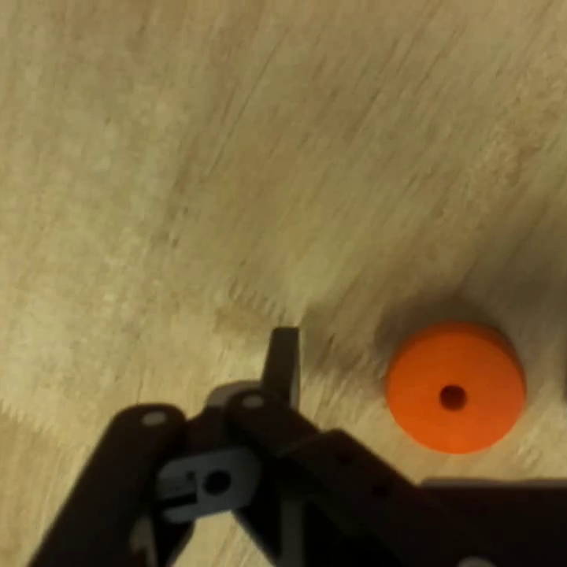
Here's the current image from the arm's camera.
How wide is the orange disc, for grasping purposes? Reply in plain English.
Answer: It measures about 1.4 in.
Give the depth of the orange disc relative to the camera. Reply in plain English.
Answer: Estimated at 5.9 in.
